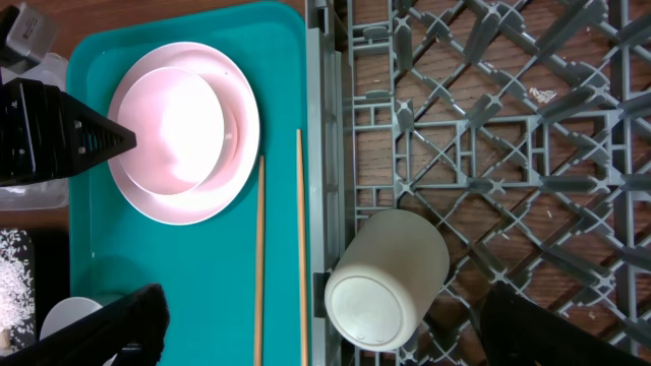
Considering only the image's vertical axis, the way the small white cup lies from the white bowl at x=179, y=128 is down.
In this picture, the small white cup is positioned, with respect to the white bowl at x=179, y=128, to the right.
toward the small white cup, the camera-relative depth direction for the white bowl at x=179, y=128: closer
